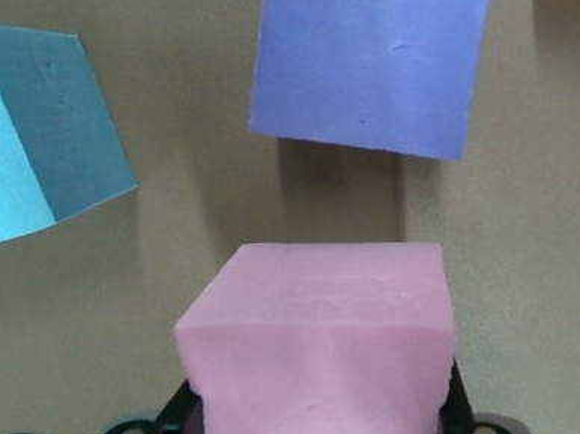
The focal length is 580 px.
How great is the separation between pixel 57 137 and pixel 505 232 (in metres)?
0.16

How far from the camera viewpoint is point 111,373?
0.822ft

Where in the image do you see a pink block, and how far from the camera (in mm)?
[313, 373], 128 mm

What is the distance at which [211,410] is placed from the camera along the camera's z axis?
13.6cm

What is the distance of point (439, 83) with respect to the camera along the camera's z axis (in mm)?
150

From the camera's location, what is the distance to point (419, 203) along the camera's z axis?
0.716 feet

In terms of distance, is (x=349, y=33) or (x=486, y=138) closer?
(x=349, y=33)

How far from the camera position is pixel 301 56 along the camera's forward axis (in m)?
0.15

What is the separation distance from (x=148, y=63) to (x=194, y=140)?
3.2 centimetres

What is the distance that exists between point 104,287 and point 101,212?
30 mm

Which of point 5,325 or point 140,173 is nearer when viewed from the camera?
point 140,173

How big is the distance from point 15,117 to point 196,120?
0.07m

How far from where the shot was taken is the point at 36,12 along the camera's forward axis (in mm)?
220

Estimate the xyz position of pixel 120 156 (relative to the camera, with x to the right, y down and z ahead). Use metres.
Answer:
(-0.062, -0.023, 0.224)

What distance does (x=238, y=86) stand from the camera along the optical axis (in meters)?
0.22

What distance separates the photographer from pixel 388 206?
220 millimetres

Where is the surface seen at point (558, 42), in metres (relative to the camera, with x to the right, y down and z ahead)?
(0.097, -0.063, 0.198)

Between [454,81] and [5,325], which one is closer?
[454,81]
